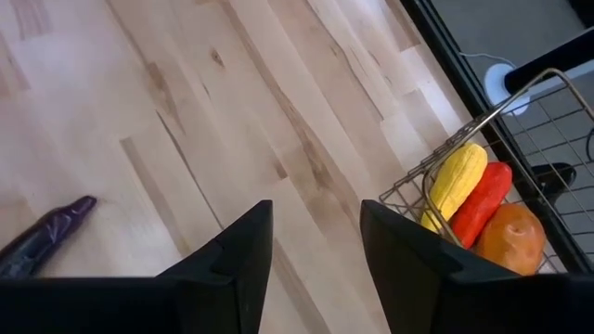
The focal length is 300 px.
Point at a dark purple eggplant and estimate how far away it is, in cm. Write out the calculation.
Pixel: (28, 253)
Opposite edges: (35, 223), (57, 249)
Apparent size = sqrt((57 - 35)^2 + (249 - 223)^2) = 34 px
Physical size: about 2.7 cm
Distance from the camera = focal length * physical size / apparent size = 300 * 2.7 / 34 = 23.8 cm
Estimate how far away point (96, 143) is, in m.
0.29
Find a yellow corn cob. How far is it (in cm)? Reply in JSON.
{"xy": [465, 165], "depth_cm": 34.3}
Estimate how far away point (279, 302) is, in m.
0.30
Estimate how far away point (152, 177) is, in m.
0.29
